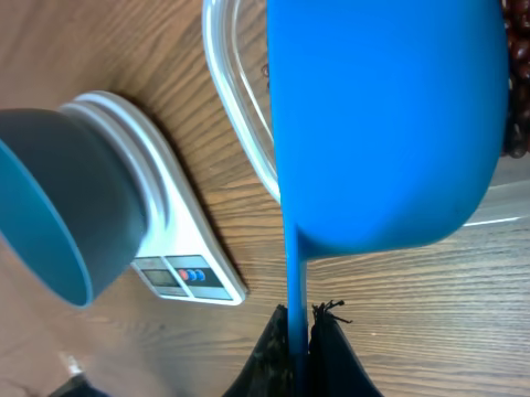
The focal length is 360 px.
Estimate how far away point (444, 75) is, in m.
0.081
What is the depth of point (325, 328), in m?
0.079
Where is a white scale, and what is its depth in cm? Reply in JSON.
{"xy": [181, 265], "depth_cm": 34.2}
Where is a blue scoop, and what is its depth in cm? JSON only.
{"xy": [388, 71], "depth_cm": 8.0}
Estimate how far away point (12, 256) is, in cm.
73.7
